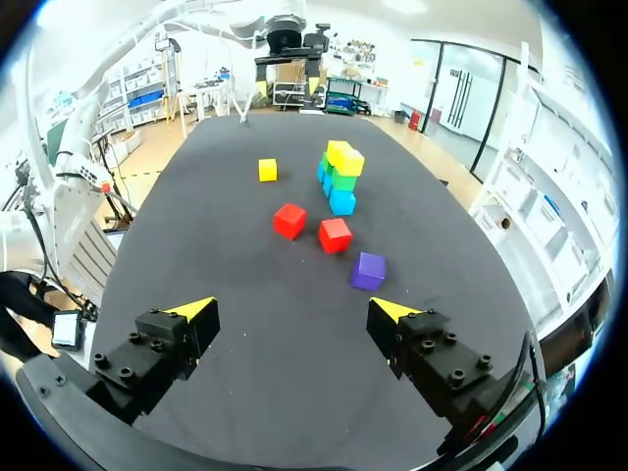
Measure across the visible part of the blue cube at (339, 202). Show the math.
Real size ~ 3.8 cm
Endpoints: (330, 202), (355, 202)
Apparent size = 355 - 330 = 25 px
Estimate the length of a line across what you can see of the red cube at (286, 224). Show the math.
Real size ~ 4.2 cm
Endpoints: (280, 234), (298, 207)
Apparent size = sqrt((298 - 280)**2 + (234 - 207)**2) = 32 px
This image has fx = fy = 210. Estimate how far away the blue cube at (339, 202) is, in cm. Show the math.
Depth = focal length * real size / apparent size = 210 * 3.8 / 25 = 31.9 cm
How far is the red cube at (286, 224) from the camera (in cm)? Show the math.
Depth = focal length * real size / apparent size = 210 * 4.2 / 32 = 27.6 cm
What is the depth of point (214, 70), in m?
2.985
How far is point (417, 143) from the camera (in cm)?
301.0
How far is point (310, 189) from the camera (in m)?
0.349
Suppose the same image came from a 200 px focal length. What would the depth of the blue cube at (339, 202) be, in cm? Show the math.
Depth = focal length * real size / apparent size = 200 * 3.8 / 25 = 30.4 cm
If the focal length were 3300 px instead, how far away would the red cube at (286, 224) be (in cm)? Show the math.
Depth = focal length * real size / apparent size = 3300 * 4.2 / 32 = 433.1 cm
